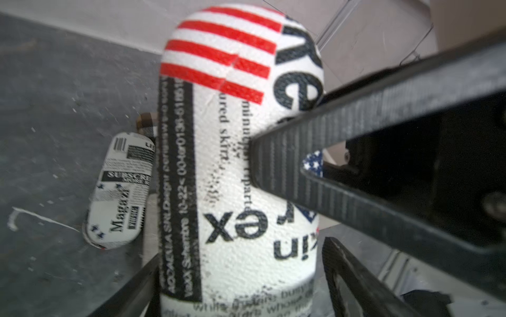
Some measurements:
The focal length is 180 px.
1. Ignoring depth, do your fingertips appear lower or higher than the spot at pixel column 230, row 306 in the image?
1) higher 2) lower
1
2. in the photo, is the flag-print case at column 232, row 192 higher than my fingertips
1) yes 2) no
1
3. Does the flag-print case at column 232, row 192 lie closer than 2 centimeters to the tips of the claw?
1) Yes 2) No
2
